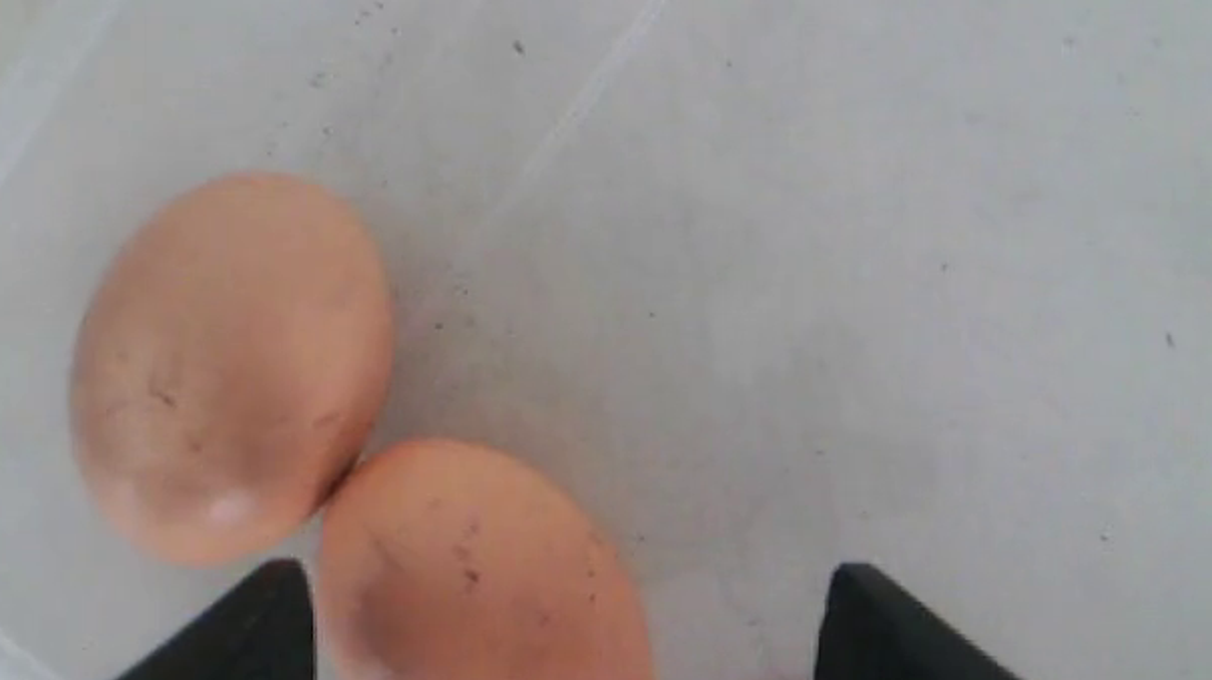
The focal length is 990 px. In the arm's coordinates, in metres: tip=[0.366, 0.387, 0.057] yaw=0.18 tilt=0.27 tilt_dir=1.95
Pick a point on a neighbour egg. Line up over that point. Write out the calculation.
Neighbour egg: pixel (229, 360)
Where the gripper would land: (575, 603)
Offset right in the image ≈ -0.046 m
Offset up in the image ≈ 0.032 m
Image right, in the arm's axes = (cos(yaw), sin(yaw)) = (cos(0.18), sin(0.18)) = (0.984, 0.179)
Image up, in the arm's axes = (-sin(yaw), cos(yaw)) = (-0.179, 0.984)
Move = offset right × image right + offset up × image up = -0.046 × (0.984, 0.179) + 0.032 × (-0.179, 0.984) = (-0.051, 0.023) m
Target = tip + move = (0.366, 0.387) + (-0.051, 0.023) = (0.315, 0.410) m
Length of the move = √((-0.051)² + 0.023²) = 0.056 m
Lined up to begin with (within 0.02 m)? 0.056 ≥ 0.02, so no
